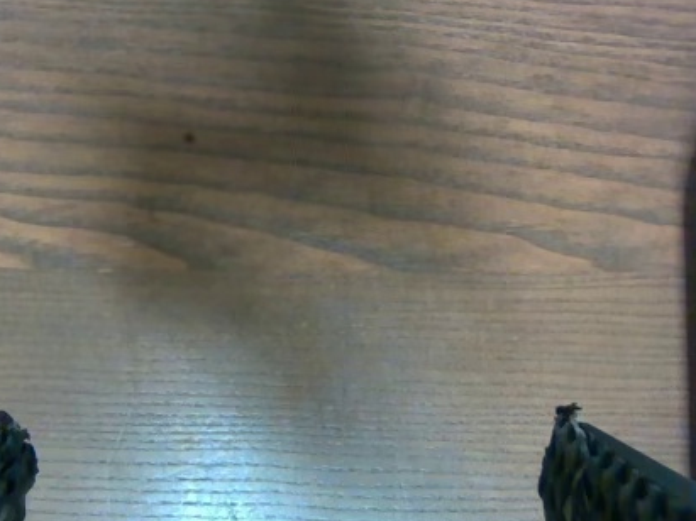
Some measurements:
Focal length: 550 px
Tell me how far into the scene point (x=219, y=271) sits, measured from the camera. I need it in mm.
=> ~210mm
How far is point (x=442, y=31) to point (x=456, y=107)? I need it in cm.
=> ~3.3cm
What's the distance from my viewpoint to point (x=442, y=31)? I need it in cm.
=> ~23.1cm
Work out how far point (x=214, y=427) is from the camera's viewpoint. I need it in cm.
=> ~20.5cm
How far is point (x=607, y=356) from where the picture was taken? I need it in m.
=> ~0.229m
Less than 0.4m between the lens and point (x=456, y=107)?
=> Yes
